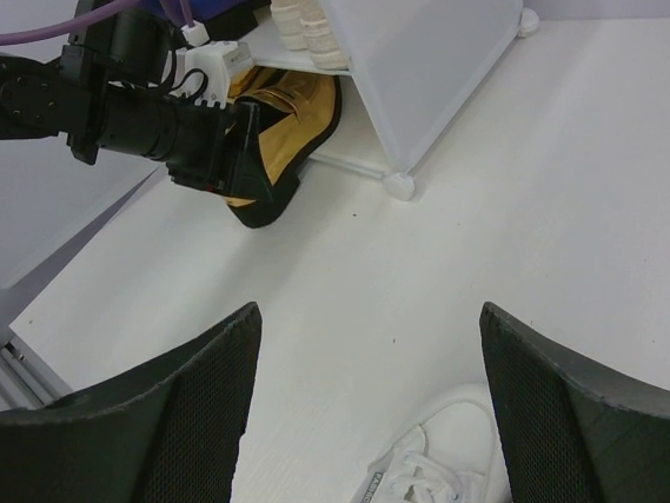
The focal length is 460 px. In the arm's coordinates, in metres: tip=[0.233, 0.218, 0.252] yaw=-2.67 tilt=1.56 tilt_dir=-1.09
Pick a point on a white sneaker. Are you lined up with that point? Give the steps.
White sneaker: pixel (438, 481)
Spot straight below the gripper: (477, 464)
Offset right in the image ≈ -0.023 m
Offset up in the image ≈ -0.011 m
Image right, in the arm's axes = (cos(yaw), sin(yaw)) = (cos(-2.67), sin(-2.67)) = (-0.891, -0.454)
Image up, in the arm's axes = (-sin(yaw), cos(yaw)) = (0.454, -0.891)
Move = offset right × image right + offset up × image up = -0.023 × (-0.891, -0.454) + (-0.011) × (0.454, -0.891) = (0.015, 0.020) m
New position = tip + move = (0.233, 0.218) + (0.015, 0.020) = (0.248, 0.238) m
Distance to move = √(0.015² + 0.020²) = 0.025 m
Lined up (within 0.02 m)? 0.025 ≥ 0.02, so no
